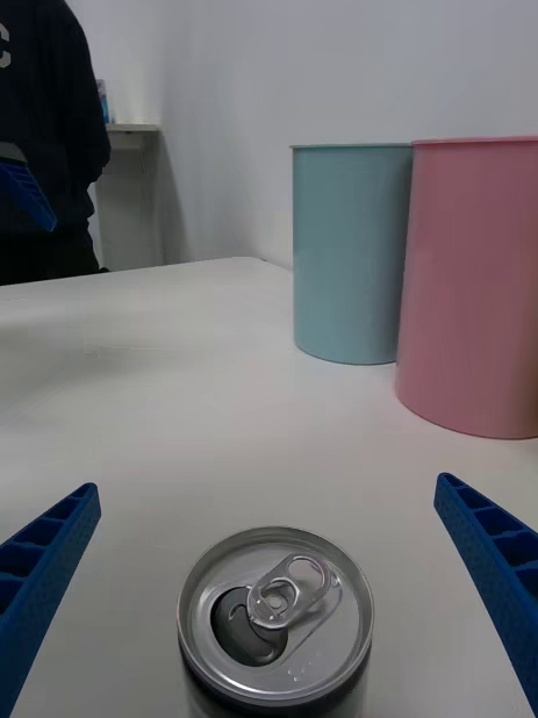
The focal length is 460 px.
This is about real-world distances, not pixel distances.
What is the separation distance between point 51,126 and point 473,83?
0.79 m

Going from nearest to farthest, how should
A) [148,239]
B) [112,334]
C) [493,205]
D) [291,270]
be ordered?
[493,205]
[112,334]
[291,270]
[148,239]

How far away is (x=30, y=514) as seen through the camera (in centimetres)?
29.5

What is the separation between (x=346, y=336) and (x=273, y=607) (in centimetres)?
38.3

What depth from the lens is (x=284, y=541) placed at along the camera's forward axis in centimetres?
14.1

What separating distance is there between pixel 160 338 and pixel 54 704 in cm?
43.0

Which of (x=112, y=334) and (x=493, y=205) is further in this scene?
(x=112, y=334)

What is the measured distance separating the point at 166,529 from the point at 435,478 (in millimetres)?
189

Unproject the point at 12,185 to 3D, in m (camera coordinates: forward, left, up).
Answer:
(0.388, 0.221, 0.150)

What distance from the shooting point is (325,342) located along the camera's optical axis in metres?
0.50

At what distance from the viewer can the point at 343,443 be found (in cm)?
36.7

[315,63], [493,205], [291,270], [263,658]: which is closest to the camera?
[263,658]

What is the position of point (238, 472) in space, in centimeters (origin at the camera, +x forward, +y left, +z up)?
(33.5, 2.2, -8.3)

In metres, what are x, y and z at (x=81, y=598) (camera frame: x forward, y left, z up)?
(0.237, 0.099, -0.127)

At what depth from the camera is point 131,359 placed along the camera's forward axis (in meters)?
0.52

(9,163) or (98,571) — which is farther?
(9,163)

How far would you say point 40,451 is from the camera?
1.172 feet

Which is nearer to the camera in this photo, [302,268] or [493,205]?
[493,205]

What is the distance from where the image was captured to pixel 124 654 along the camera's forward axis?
8.26 inches

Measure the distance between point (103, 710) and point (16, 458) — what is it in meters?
0.22

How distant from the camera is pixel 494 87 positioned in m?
0.49

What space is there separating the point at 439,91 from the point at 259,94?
45.2 centimetres

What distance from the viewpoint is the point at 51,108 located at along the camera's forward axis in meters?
0.90
